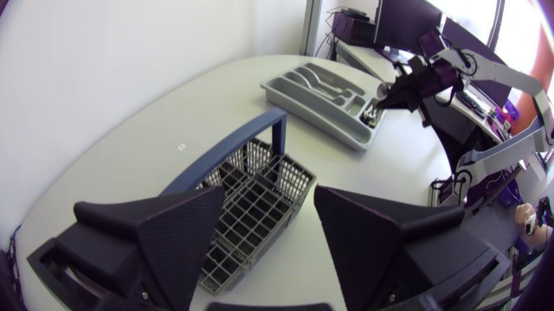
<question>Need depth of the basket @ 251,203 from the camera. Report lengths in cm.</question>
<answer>24.5 centimeters</answer>
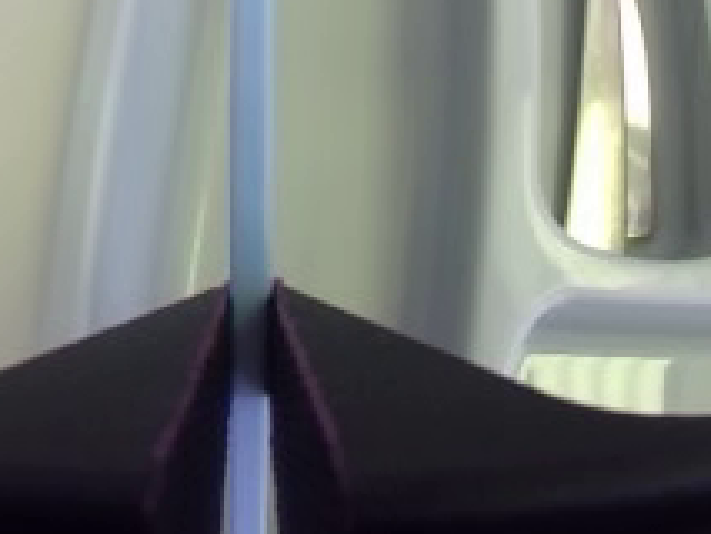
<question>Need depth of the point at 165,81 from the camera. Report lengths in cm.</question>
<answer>16.9 centimeters</answer>
